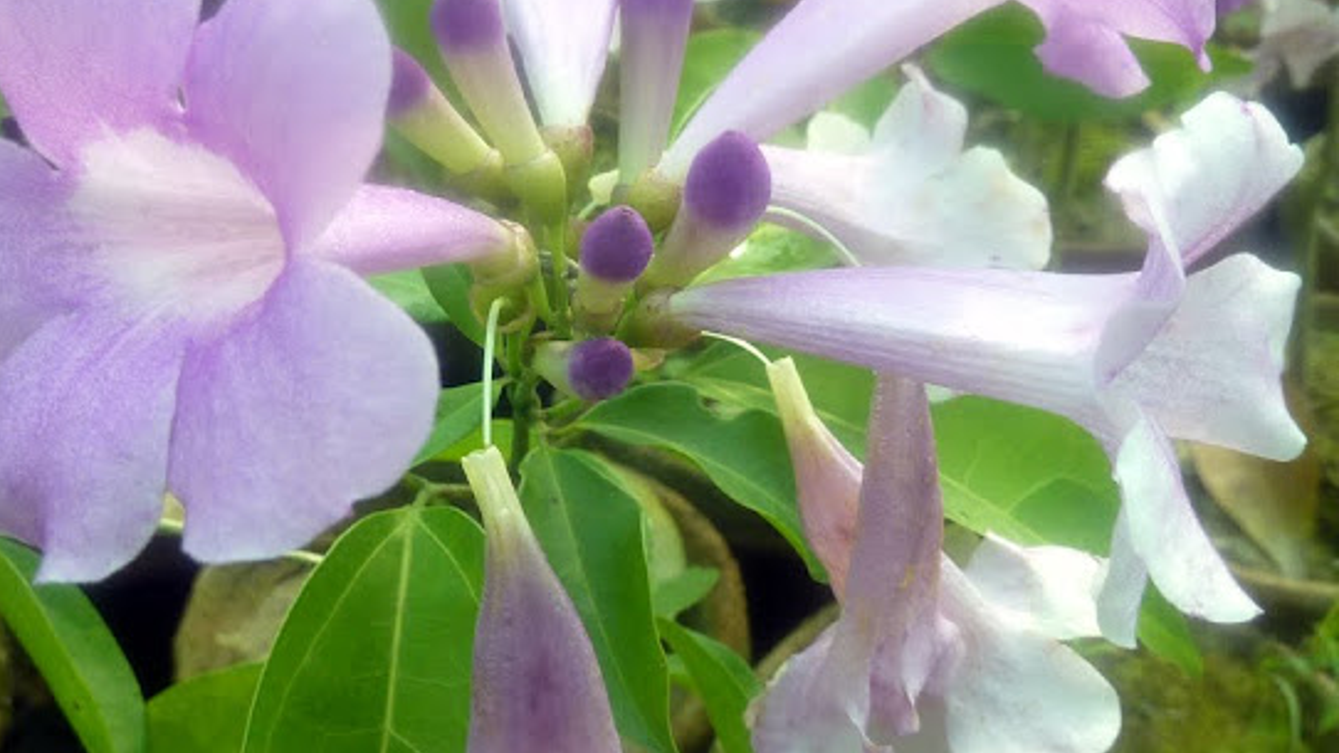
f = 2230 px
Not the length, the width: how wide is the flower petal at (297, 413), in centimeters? The flower petal at (297, 413) is approximately 2.3 cm in width.
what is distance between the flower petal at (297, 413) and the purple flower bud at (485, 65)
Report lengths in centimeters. The actual distance between the flower petal at (297, 413) and the purple flower bud at (485, 65) is close to 6.2 cm.
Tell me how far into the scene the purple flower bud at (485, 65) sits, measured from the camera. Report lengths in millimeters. From the viewpoint of this photo, the purple flower bud at (485, 65) is 215 mm away.
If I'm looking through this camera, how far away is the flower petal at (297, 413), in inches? The flower petal at (297, 413) appears at a camera distance of 6.5 in.
